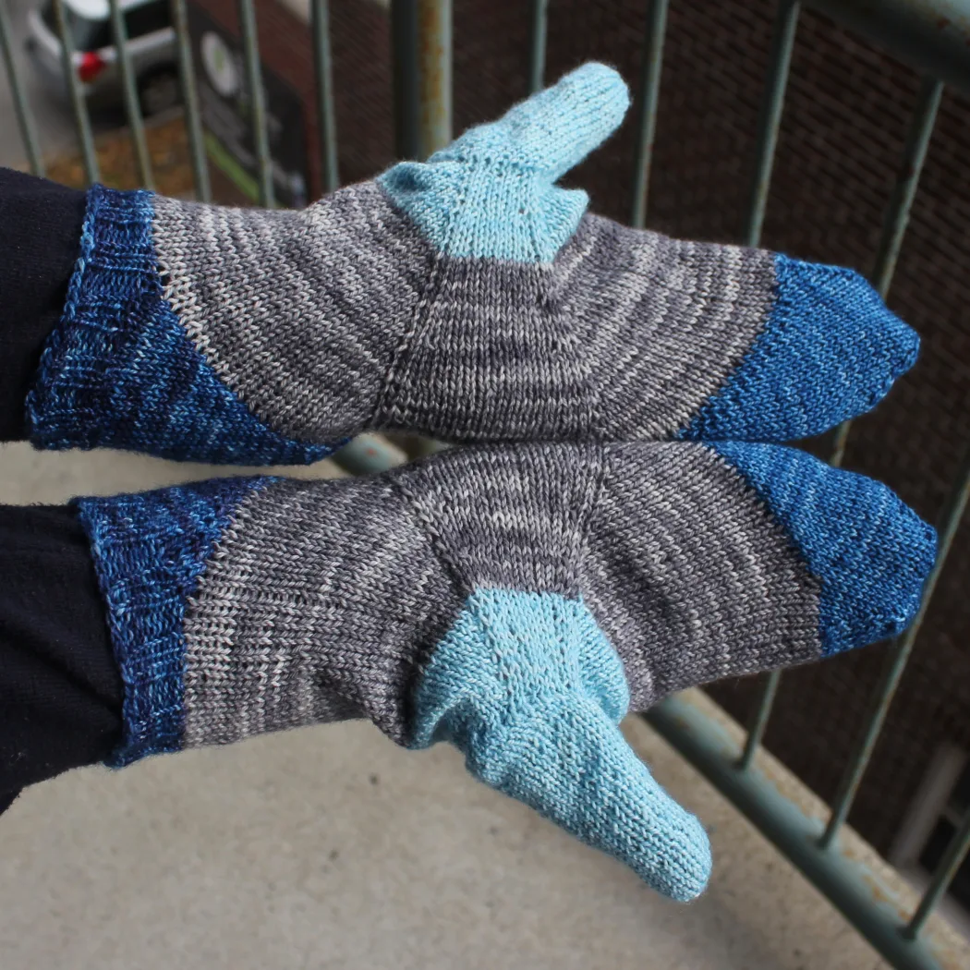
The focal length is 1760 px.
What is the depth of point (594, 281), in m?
0.537
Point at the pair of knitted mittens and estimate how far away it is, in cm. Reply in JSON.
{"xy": [503, 526], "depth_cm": 52.3}
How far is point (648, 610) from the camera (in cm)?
54.4
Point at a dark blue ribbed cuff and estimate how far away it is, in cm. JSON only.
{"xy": [138, 360], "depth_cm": 50.8}
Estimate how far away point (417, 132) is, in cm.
66.6
